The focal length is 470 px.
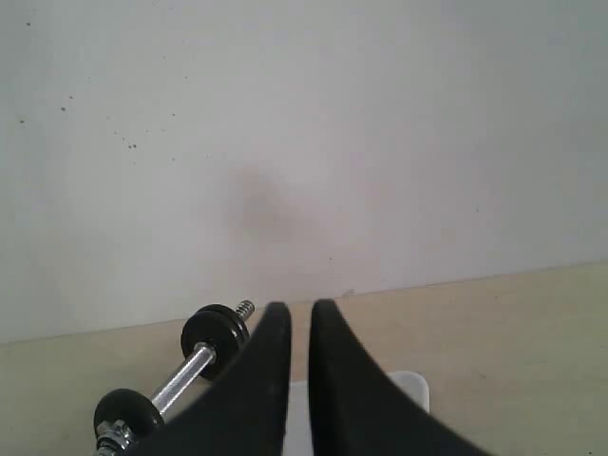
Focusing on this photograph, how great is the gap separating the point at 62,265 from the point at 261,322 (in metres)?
0.916

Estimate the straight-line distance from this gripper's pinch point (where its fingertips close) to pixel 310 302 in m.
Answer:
0.637

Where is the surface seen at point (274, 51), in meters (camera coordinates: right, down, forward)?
(-0.040, -0.222, 0.664)

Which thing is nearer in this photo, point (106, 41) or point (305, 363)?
point (305, 363)

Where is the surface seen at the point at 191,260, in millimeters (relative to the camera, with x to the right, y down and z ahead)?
(-192, 91, 811)

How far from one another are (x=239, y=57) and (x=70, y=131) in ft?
1.107

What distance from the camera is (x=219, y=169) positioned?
74.3cm

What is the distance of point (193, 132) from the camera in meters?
0.737

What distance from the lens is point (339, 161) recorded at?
2.247 ft

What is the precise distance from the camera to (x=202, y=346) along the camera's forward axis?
594 millimetres

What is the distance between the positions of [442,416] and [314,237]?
34.6cm

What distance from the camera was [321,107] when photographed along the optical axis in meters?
0.669

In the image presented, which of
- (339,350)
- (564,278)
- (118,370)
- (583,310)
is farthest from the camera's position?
(118,370)

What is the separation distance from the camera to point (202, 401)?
0.073 m

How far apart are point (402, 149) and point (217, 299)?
1.351 ft

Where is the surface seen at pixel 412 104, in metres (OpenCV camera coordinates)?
(0.148, -0.141, 0.633)

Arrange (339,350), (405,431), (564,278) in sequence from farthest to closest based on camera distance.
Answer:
(564,278) > (339,350) > (405,431)

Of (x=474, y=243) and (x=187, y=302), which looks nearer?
(x=474, y=243)

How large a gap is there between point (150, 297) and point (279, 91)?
0.451 m

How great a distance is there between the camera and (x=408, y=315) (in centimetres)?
63.7

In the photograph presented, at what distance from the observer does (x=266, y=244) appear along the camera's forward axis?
0.761m

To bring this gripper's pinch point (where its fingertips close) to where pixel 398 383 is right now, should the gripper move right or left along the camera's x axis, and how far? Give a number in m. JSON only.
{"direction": "right", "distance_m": 0.102}

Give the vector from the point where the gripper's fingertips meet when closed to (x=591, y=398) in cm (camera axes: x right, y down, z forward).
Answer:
(25.1, 13.3, 28.9)

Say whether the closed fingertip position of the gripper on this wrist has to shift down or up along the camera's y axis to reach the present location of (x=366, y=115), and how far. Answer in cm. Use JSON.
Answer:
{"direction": "up", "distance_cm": 16.2}

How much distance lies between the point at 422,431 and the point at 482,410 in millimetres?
427

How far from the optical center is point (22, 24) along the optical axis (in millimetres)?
765
